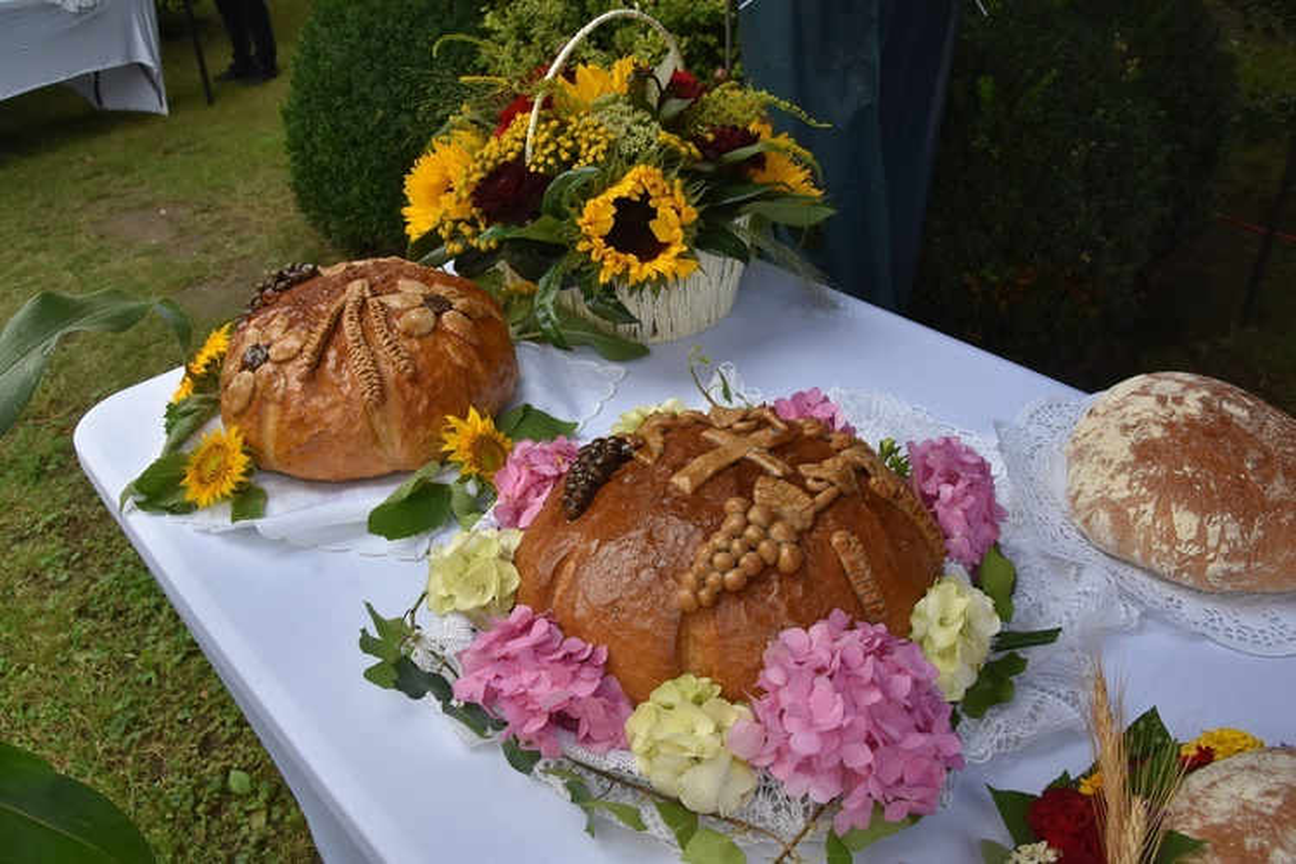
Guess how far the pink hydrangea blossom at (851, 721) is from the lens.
0.99 metres
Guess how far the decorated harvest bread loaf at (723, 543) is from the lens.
1.08 metres
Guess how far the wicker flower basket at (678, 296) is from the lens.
1.66 metres
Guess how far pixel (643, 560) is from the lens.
1.10 metres
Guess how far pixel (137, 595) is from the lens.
2.31 metres
